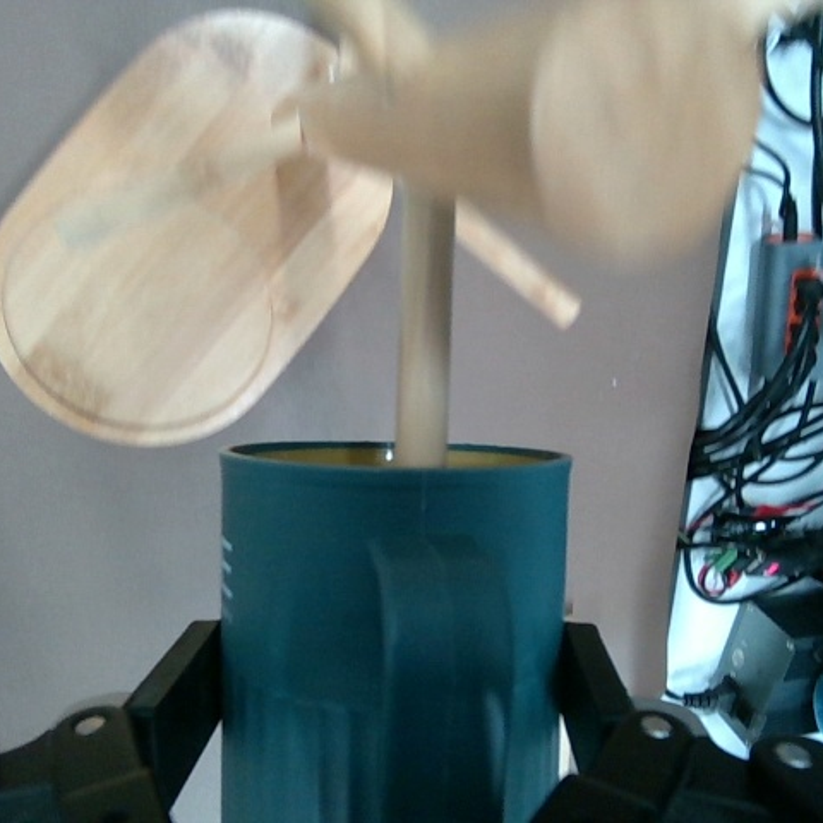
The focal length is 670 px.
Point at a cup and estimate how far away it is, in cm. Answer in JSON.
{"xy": [395, 618], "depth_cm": 9.9}
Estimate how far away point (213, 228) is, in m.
0.312
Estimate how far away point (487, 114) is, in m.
0.067
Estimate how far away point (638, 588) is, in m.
0.513
